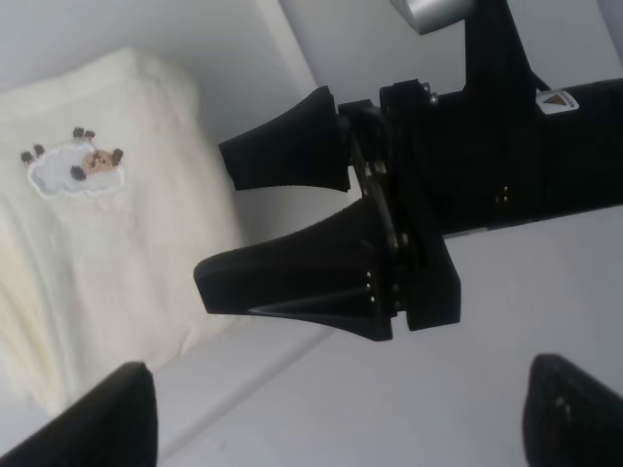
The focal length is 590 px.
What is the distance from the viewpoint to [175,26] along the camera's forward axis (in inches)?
13.38

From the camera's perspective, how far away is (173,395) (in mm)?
323

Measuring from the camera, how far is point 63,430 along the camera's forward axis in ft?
0.302

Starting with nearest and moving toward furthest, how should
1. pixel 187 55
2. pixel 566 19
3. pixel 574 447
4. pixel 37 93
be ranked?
pixel 574 447 → pixel 37 93 → pixel 187 55 → pixel 566 19

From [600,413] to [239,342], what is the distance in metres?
0.271

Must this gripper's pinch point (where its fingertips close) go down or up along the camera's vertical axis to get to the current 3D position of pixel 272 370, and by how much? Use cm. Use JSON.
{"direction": "down", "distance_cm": 5.0}

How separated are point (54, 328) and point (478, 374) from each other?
0.313 metres

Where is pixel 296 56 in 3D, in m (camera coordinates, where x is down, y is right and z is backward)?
(-0.116, -0.013, -0.380)

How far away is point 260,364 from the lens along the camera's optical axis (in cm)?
35.4

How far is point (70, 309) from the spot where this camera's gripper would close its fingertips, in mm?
171

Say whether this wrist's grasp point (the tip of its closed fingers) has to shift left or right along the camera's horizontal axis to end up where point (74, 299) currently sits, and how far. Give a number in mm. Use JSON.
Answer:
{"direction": "left", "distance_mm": 108}

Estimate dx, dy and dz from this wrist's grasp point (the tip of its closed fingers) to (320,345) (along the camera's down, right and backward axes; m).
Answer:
(0.039, -0.001, -0.255)

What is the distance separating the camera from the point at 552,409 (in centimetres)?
10.9

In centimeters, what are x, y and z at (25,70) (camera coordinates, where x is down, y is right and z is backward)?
(-8.3, -14.4, -29.5)

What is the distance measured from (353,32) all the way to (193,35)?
0.114 m

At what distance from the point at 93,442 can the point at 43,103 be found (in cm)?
19.9

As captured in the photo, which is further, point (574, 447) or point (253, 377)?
point (253, 377)

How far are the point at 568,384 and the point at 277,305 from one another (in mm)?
91

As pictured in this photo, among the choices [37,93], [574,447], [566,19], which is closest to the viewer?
[574,447]

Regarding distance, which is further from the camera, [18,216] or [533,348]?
[533,348]

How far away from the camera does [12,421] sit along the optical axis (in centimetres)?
27.9

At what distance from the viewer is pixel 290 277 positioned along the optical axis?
17.3cm

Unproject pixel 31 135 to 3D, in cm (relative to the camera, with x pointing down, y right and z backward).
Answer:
(-4.3, -12.0, -25.1)

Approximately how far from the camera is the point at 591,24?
19.37 inches

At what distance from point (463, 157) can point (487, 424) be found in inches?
12.88

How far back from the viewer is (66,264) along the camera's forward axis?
0.257 m

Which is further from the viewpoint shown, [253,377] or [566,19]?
[566,19]
